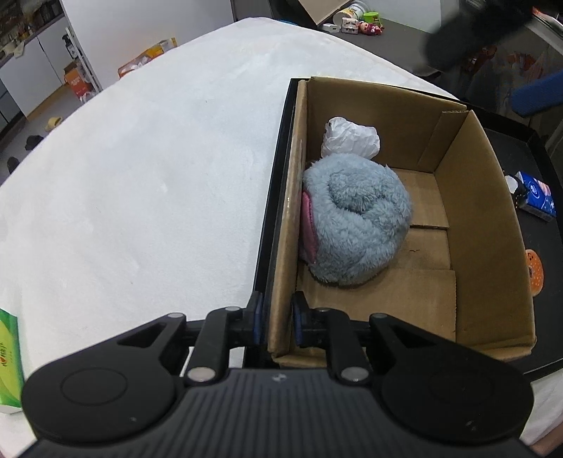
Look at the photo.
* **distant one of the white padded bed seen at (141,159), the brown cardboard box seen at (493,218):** The white padded bed.
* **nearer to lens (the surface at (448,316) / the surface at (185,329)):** The surface at (185,329).
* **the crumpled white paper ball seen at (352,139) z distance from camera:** 19.5 centimeters.
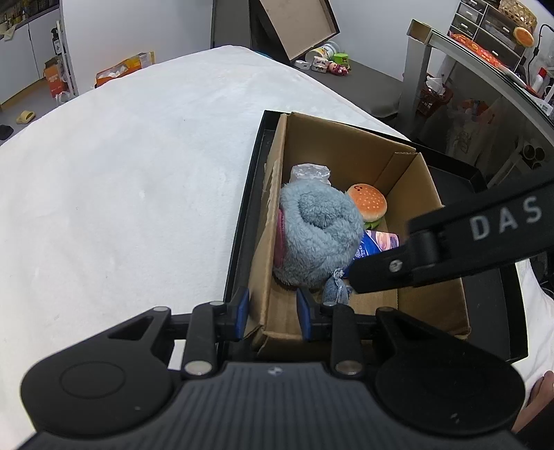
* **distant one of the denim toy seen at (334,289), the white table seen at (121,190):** The white table.
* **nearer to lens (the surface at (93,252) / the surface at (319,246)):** The surface at (319,246).
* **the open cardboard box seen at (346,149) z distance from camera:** 25.2 centimeters.
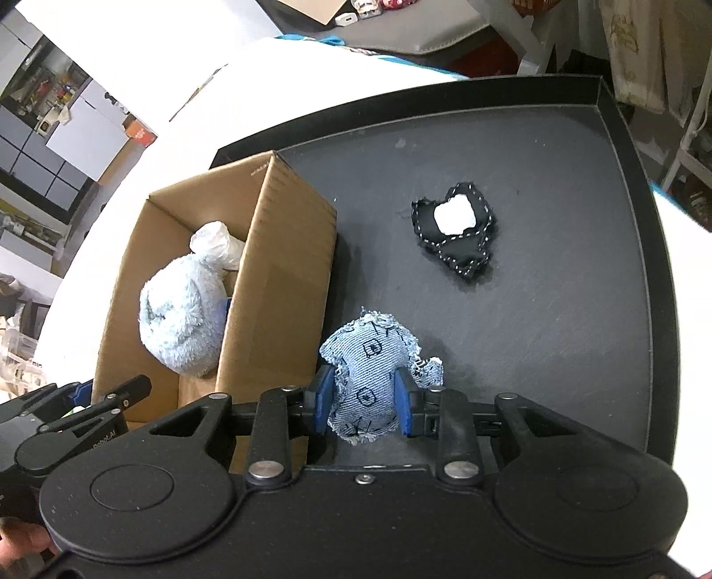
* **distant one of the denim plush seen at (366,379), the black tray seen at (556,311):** The black tray.
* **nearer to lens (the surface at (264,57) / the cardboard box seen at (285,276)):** The cardboard box seen at (285,276).
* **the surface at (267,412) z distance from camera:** 8.2 centimeters.
